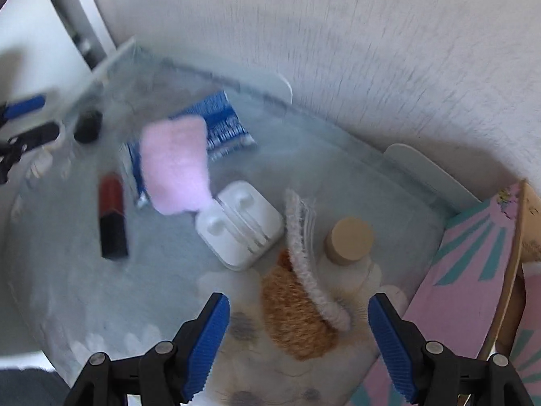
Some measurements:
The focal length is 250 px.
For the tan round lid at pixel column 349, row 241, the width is 33 mm.
